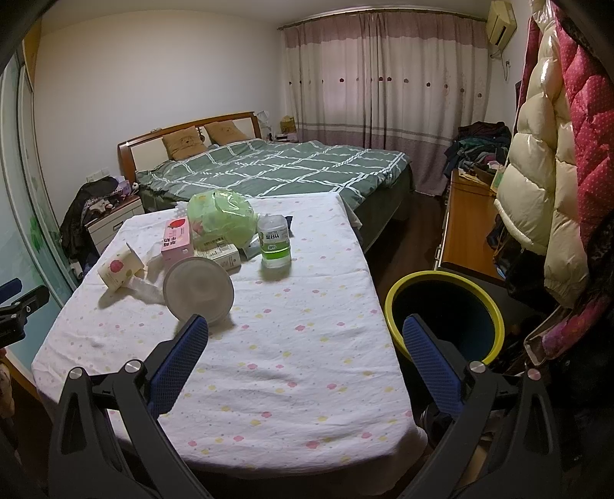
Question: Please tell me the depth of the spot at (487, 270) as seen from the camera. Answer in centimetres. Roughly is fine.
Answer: 59cm.

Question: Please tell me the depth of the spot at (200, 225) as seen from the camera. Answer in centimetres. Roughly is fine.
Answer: 39cm.

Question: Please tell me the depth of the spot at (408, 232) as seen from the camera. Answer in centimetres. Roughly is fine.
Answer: 202cm.

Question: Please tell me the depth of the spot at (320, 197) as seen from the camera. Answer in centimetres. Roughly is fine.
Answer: 58cm.

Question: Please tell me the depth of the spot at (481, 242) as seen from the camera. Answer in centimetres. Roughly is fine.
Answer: 73cm.

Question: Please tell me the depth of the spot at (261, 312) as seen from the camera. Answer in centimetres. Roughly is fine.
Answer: 31cm.

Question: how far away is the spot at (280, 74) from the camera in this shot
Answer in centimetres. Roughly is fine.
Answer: 296cm.

